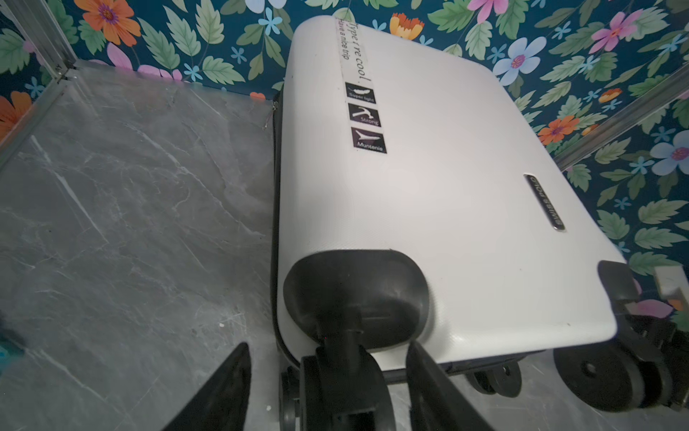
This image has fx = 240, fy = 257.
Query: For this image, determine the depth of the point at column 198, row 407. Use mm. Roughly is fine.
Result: Approximately 63 mm.
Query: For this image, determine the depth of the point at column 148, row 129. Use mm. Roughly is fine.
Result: Approximately 402 mm.
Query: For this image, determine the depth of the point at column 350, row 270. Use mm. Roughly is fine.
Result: Approximately 111 mm.
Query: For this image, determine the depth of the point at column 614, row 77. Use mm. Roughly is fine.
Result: Approximately 522 mm.
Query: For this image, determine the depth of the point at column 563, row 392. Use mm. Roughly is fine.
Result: Approximately 368 mm.
